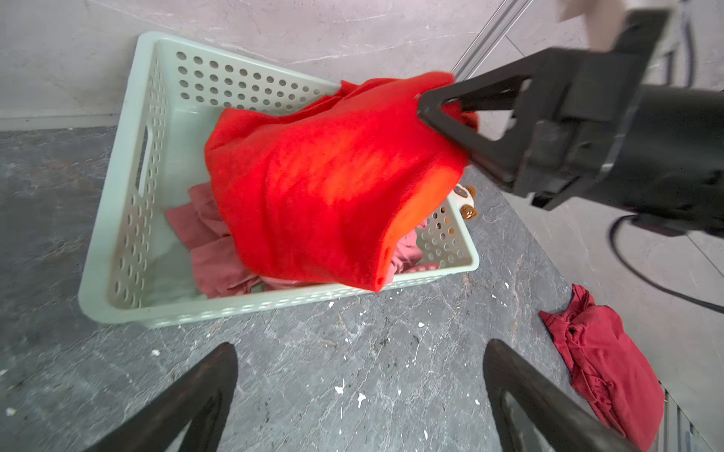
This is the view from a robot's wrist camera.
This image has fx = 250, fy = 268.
> Based on the image, should the gripper go left or right to approach the basket near <187, 79>?
a: right
b: left
b
> Should the small brown-and-white plush toy near <466, 192> go left or right, in this view, to end up in line with the gripper?
a: right
b: left
b
> When the basket near <187, 79> is moved over to the small brown-and-white plush toy near <466, 192>, does it end up farther from the camera or closer to it?
a: closer
b: farther
b
